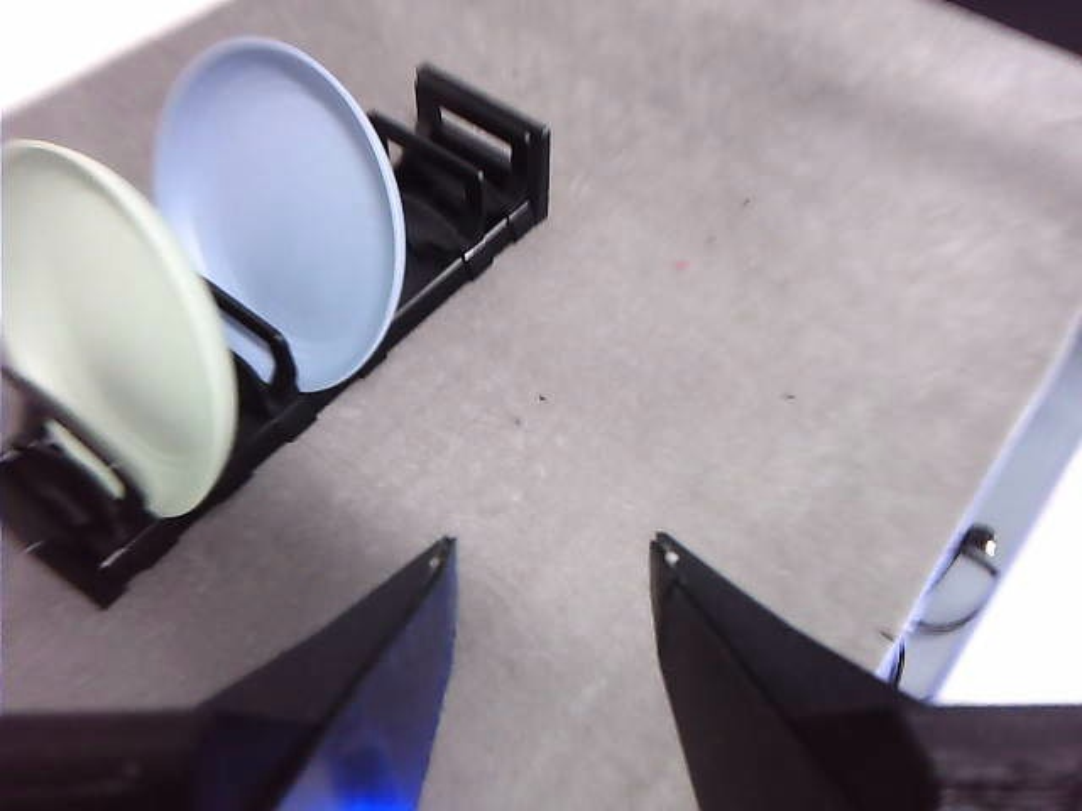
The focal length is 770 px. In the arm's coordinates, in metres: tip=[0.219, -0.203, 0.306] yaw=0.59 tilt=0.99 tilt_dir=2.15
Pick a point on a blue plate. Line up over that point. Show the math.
Blue plate: at (281, 212)
Going straight down, the gripper lands: below the image
Offset right in the image ≈ -0.164 m
Offset up in the image ≈ 0.319 m
Image right, in the arm's axes = (cos(yaw), sin(yaw)) = (cos(0.59), sin(0.59)) = (0.831, 0.556)
Image up, in the arm's axes = (-sin(yaw), cos(yaw)) = (-0.556, 0.831)
Move = offset right × image right + offset up × image up = -0.164 × (0.831, 0.556) + 0.319 × (-0.556, 0.831) = (-0.314, 0.174) m
New position = tip + move = (0.219, -0.203) + (-0.314, 0.174) = (-0.095, -0.029) m
Length of the move = √((-0.314)² + 0.174²) = 0.359 m
Lined up to begin with (within 0.02 m)? 0.359 ≥ 0.02, so no
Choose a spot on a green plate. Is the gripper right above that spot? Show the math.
Green plate: at (109, 323)
Going straight down, the gripper lands: below the image
Offset right in the image ≈ -0.242 m
Offset up in the image ≈ 0.232 m
Image right, in the arm's axes = (cos(yaw), sin(yaw)) = (cos(0.59), sin(0.59)) = (0.831, 0.556)
Image up, in the arm's axes = (-sin(yaw), cos(yaw)) = (-0.556, 0.831)
Move = offset right × image right + offset up × image up = -0.242 × (0.831, 0.556) + 0.232 × (-0.556, 0.831) = (-0.330, 0.058) m
New position = tip + move = (0.219, -0.203) + (-0.330, 0.058) = (-0.111, -0.145) m
Length of the move = √((-0.330)² + 0.058²) = 0.335 m
Lined up (within 0.02 m)? 0.335 ≥ 0.02, so no
